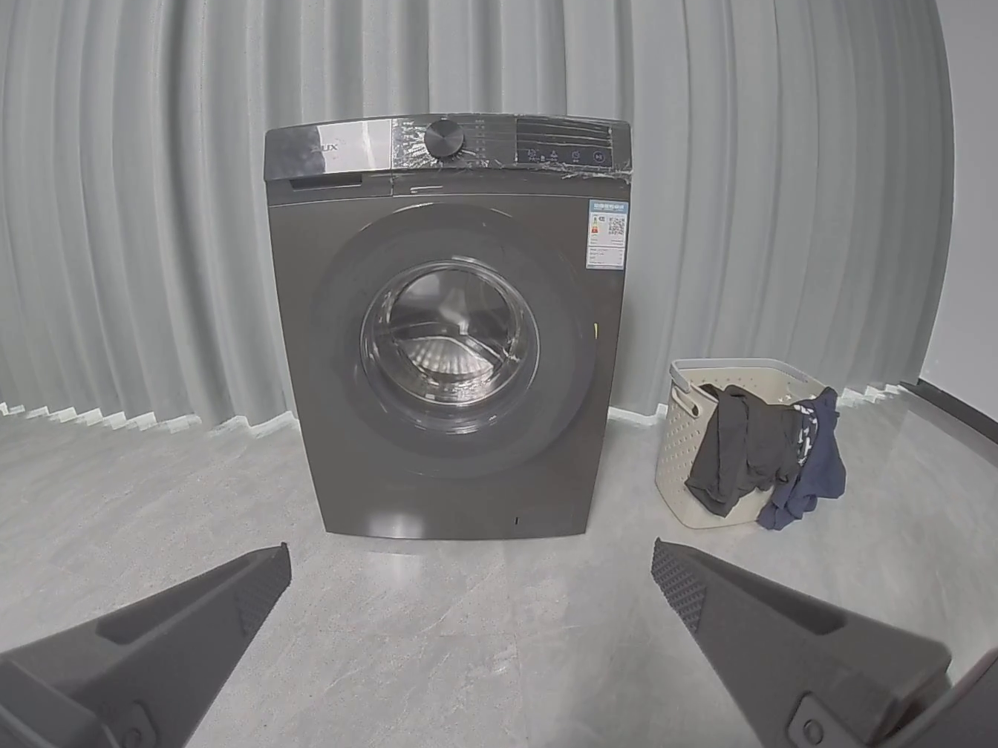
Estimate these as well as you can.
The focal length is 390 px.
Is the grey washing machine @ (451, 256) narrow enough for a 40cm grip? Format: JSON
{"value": false}
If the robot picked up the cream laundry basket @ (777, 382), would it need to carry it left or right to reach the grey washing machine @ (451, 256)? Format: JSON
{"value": "left"}
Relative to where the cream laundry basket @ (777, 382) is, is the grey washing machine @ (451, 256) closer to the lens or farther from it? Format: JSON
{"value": "closer"}
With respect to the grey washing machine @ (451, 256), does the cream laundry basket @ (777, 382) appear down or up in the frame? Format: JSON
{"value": "down"}
